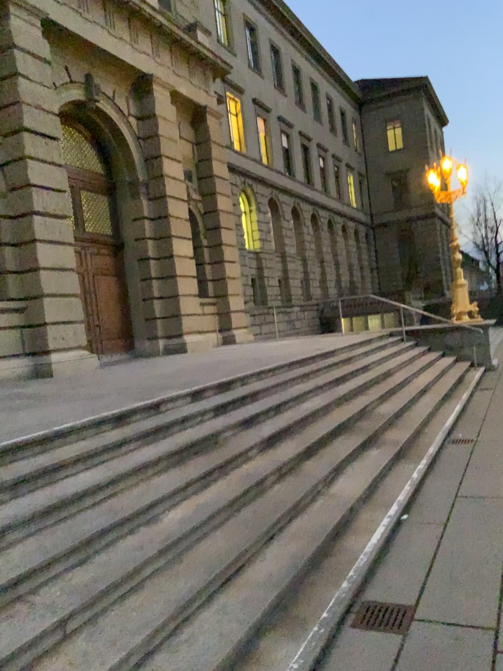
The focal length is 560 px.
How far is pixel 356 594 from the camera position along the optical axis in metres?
3.40

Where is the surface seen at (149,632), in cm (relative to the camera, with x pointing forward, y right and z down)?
(256, -46, 139)

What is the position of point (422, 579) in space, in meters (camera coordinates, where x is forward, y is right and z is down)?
(3.52, 1.08, 1.58)

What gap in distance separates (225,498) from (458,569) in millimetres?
1597

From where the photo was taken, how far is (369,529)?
423 cm

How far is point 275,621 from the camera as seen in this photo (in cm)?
297

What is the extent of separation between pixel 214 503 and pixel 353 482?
149cm

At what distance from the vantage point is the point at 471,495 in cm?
486

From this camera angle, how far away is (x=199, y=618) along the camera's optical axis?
9.09 feet

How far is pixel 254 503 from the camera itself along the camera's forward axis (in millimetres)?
4035

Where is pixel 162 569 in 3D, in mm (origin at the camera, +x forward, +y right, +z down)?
(3119, -491, 1345)

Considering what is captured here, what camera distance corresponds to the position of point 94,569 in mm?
2949

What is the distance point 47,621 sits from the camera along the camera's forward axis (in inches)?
99.2

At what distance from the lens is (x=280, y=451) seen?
15.9ft
